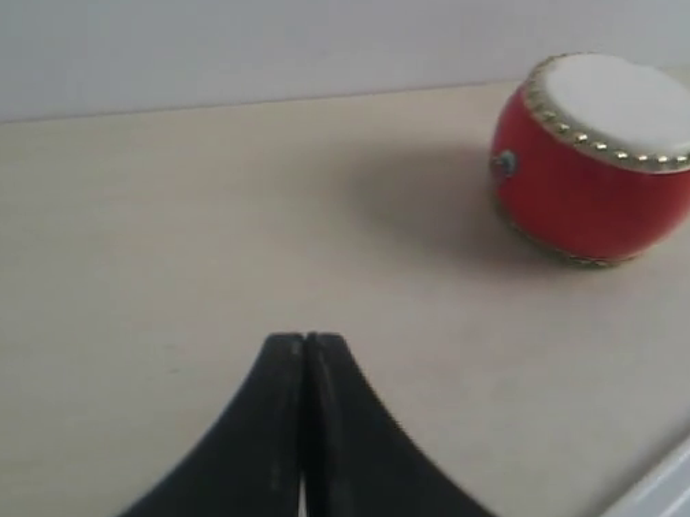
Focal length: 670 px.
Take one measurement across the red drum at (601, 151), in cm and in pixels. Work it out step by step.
Physical span ~ 14.8 cm
Opposite edges: (551, 248), (645, 67)
Span in pixels = sqrt((645 - 551)**2 + (248 - 67)**2) = 204 px
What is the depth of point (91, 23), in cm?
49.8
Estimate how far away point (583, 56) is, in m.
0.49
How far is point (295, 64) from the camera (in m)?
0.57
